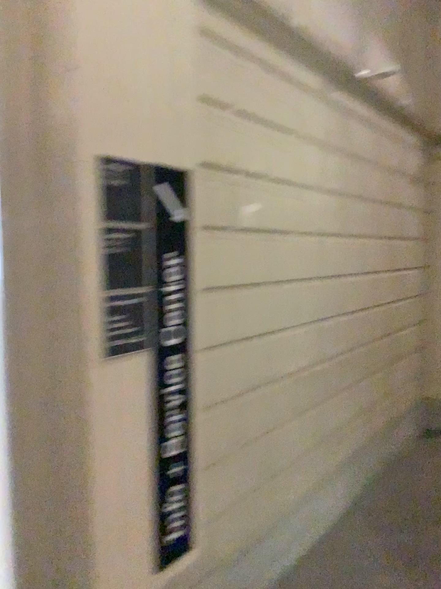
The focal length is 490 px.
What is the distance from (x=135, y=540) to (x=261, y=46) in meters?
2.30

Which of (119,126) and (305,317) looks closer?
(119,126)

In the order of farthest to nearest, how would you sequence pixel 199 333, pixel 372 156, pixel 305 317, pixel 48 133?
pixel 372 156
pixel 305 317
pixel 199 333
pixel 48 133

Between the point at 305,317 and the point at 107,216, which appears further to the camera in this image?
the point at 305,317

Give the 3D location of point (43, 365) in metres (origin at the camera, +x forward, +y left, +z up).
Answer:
(1.60, 0.58, -0.24)

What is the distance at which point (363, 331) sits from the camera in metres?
3.71

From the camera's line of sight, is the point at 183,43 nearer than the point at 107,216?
No

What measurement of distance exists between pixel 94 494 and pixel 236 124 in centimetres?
171

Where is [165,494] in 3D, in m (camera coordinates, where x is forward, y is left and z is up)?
(1.83, 0.21, -0.75)

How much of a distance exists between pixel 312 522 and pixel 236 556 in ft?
2.81

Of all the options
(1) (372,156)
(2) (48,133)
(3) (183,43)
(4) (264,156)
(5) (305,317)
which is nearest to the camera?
(2) (48,133)

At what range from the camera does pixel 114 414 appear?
5.33 feet

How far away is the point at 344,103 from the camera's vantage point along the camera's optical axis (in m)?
3.25

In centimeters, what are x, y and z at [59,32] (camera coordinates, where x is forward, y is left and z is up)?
(148, 49, 79)

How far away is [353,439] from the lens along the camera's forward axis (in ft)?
12.2

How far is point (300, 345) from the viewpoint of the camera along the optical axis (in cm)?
295

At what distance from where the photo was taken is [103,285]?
5.13ft

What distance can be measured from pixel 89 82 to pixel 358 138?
243 cm

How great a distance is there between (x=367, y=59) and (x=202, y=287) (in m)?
2.21

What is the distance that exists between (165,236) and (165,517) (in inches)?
41.1

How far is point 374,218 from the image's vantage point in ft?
12.3

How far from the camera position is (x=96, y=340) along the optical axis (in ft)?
5.08

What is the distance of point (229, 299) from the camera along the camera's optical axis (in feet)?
7.72
